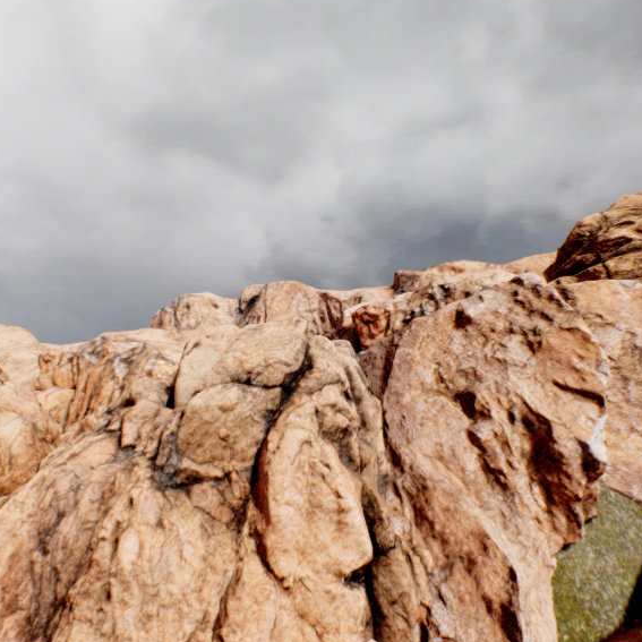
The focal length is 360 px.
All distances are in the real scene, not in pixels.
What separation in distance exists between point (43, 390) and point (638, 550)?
78674 millimetres

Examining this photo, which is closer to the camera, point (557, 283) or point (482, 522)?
point (482, 522)

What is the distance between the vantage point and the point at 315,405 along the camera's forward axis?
316 inches

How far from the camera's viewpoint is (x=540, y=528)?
24.0ft

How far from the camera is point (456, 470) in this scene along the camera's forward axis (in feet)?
27.0

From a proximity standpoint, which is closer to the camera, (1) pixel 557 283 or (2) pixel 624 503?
(2) pixel 624 503

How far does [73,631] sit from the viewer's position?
6.88 metres

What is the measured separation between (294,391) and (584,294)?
31.3ft

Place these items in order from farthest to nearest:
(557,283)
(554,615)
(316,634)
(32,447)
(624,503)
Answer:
(32,447)
(557,283)
(624,503)
(554,615)
(316,634)

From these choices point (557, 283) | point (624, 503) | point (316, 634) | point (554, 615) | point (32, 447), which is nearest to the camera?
point (316, 634)

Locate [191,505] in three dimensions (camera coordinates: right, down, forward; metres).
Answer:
(-2.88, 4.12, 8.18)

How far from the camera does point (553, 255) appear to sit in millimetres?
73759

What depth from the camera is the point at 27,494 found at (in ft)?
26.1

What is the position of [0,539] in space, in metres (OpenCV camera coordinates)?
(-6.40, 4.37, 7.34)

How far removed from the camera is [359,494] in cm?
727

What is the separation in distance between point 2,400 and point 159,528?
4023cm

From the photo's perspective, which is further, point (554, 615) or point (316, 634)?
point (554, 615)

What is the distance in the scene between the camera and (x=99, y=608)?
22.6 feet

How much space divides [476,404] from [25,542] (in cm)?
1013

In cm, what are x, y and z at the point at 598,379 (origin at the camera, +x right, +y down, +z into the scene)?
(591, 126, 776)

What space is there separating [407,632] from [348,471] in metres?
3.01

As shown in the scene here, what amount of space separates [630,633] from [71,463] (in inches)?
443

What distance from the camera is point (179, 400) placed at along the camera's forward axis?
36.8 ft
